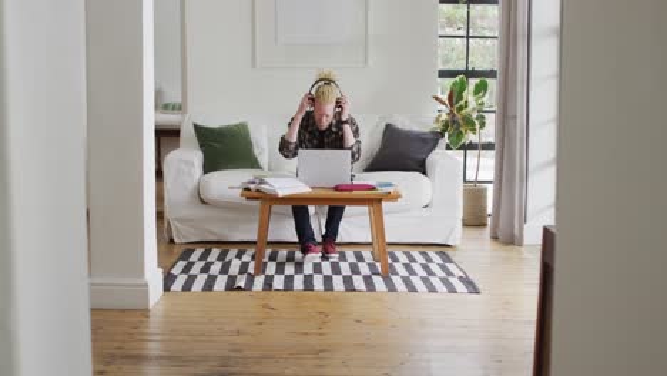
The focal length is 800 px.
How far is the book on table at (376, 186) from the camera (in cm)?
444.9
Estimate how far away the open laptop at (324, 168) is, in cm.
450.4
